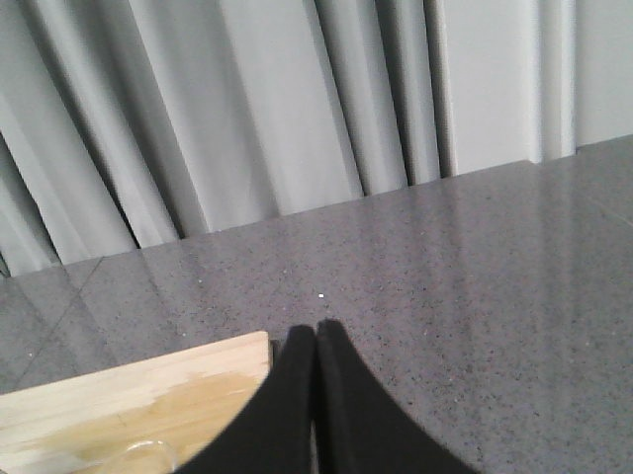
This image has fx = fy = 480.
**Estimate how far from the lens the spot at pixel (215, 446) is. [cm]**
about 6.7 centimeters

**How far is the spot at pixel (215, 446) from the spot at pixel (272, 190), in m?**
about 0.697 meters

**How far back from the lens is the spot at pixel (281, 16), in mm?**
about 634 millimeters

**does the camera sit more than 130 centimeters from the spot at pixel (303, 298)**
no

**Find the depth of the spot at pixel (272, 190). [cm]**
about 75.6 centimeters

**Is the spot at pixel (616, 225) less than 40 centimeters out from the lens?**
no

